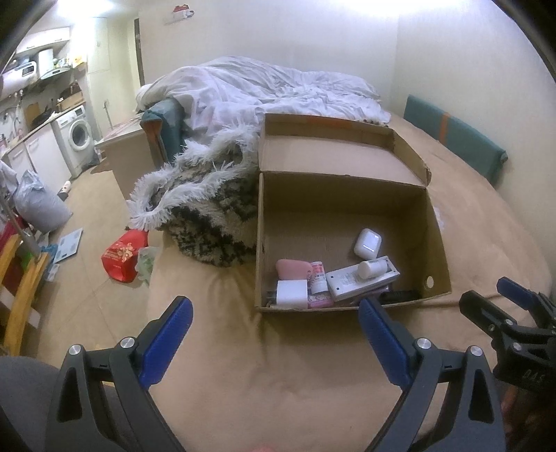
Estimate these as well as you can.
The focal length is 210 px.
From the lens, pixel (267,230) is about 0.37 meters away.
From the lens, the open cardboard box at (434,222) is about 0.28 meters away.
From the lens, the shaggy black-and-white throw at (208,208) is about 0.34 meters away.
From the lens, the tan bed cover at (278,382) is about 0.23 meters away.
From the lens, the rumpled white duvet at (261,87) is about 1.14 meters away.
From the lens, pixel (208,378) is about 0.23 meters away.
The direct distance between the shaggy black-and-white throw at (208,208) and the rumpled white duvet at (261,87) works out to 1.21 meters.
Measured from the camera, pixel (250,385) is 0.23 meters away.
